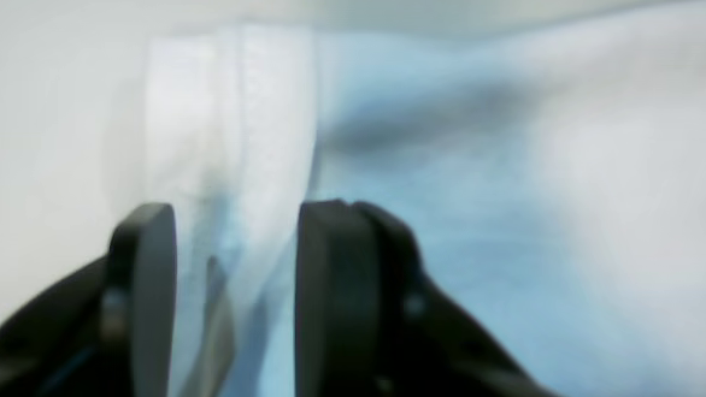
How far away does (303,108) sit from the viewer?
0.14m

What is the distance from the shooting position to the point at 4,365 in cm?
7.3

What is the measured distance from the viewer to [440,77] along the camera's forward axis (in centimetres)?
16.1

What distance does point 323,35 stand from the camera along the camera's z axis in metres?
0.16

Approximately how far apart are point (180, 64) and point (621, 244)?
0.11 meters

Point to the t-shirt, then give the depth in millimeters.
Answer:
(684, 262), 165 millimeters

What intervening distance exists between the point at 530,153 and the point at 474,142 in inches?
0.54

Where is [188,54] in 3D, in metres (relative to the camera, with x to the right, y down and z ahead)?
(-0.039, -0.033, 0.154)

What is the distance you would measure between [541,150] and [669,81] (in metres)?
0.03

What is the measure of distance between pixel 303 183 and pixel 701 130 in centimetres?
9.5

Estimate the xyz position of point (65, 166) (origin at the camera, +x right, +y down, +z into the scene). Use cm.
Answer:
(-7.1, -0.8, 15.6)

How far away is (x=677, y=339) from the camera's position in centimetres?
16.1

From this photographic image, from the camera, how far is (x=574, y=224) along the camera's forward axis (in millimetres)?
164

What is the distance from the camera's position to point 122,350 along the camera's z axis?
81 mm

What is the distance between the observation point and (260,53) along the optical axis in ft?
0.48
